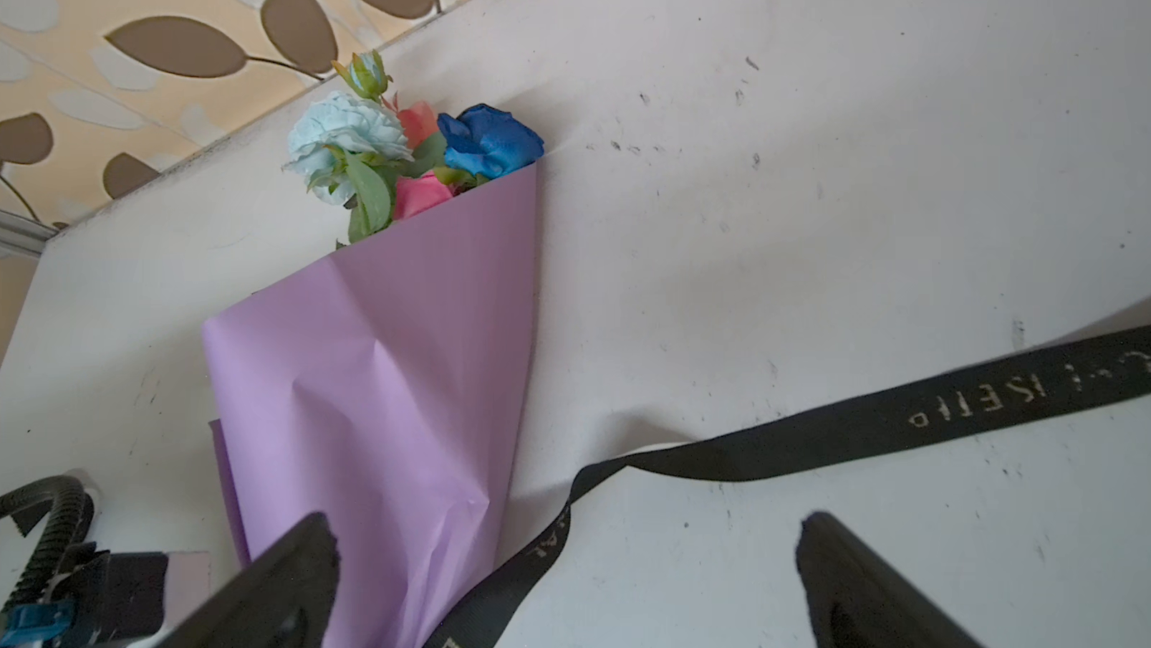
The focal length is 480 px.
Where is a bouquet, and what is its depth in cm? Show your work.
Position in the image: (385, 368)
Endpoints: (207, 357), (521, 409)
Size in pixels = √((521 - 207)² + (409 - 357)²) = 318 px
Actual size ≈ 15.4 cm
Depth = focal length × actual size / size in pixels = 480 × 15.4 / 318 = 23.2 cm
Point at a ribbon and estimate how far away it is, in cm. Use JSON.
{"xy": [907, 428], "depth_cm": 21.2}
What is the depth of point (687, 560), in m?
0.228
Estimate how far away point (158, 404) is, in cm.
43.1
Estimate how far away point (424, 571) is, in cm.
23.7
